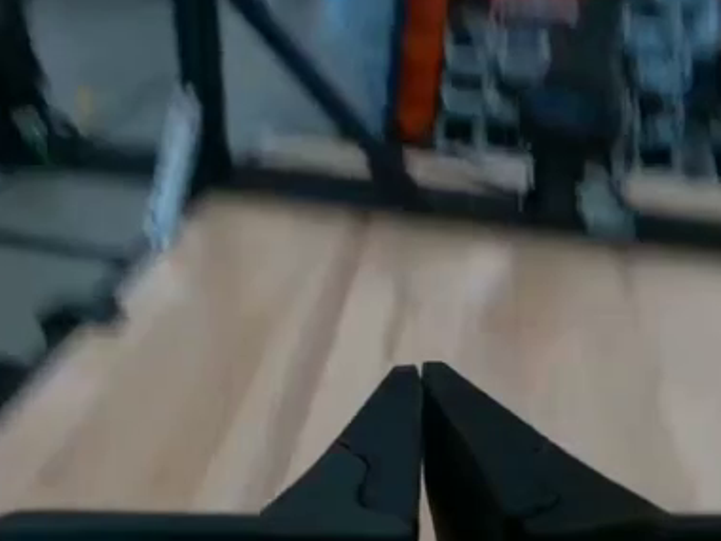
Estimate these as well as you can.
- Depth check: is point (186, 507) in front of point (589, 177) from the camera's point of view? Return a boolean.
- true
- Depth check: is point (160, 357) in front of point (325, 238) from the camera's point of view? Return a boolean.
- true
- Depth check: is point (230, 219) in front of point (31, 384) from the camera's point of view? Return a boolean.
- false
